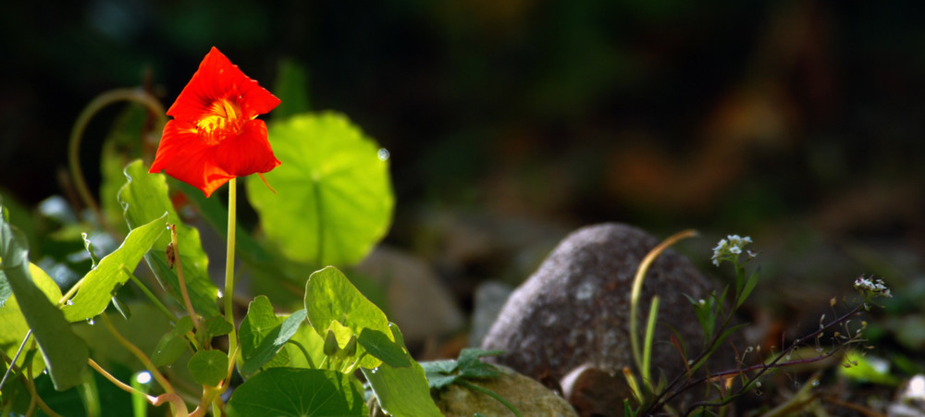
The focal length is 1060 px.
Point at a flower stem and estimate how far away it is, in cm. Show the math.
Location: (231, 268)
Edges: (229, 362), (231, 179)
Size in pixels = sqrt((231 - 229)^2 + (362 - 179)^2) = 183 px
Real size ≈ 6.3 cm
Depth = focal length * real size / size in pixels = 1060 * 6.3 / 183 = 36.5 cm
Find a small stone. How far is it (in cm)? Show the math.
Location: (598, 308)
Edges: (483, 343), (701, 276)
Size in pixels = sqrt((701 - 483)^2 + (343 - 276)^2) = 228 px
Real size ≈ 10.5 cm
Depth = focal length * real size / size in pixels = 1060 * 10.5 / 228 = 48.8 cm
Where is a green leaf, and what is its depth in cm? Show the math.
Location: (192, 255)
Edges: (128, 166), (211, 316)
Size in pixels = sqrt((211 - 128)^2 + (316 - 166)^2) = 171 px
Real size ≈ 6.4 cm
Depth = focal length * real size / size in pixels = 1060 * 6.4 / 171 = 39.7 cm
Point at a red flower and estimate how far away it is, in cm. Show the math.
Location: (215, 127)
Edges: (193, 186), (240, 69)
Size in pixels = sqrt((240 - 193)^2 + (186 - 69)^2) = 126 px
Real size ≈ 4.1 cm
Depth = focal length * real size / size in pixels = 1060 * 4.1 / 126 = 34.5 cm
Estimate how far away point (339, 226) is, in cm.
60.3
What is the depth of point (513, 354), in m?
0.486
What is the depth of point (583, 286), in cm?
49.0
